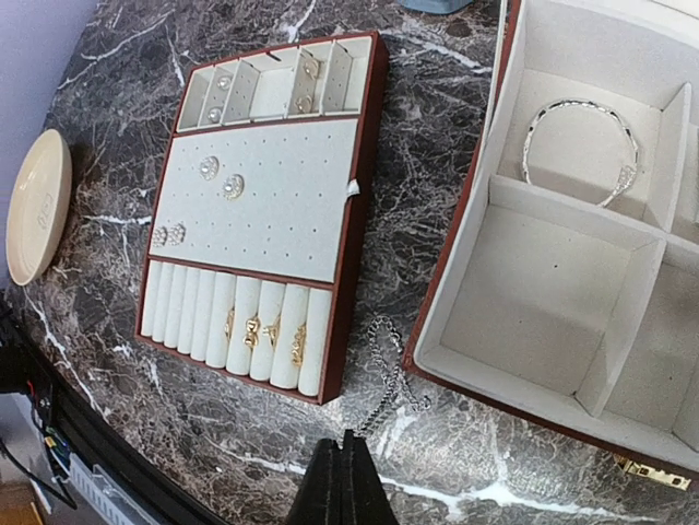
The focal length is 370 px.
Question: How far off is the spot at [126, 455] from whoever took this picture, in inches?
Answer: Approximately 10.7 in

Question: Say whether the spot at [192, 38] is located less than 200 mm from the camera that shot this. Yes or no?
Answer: No

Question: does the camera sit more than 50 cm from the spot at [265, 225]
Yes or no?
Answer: No

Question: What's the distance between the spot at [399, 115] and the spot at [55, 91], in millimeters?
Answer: Approximately 577 mm

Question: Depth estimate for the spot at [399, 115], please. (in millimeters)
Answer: Approximately 205 mm

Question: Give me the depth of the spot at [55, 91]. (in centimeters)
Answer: Approximately 43.8 cm

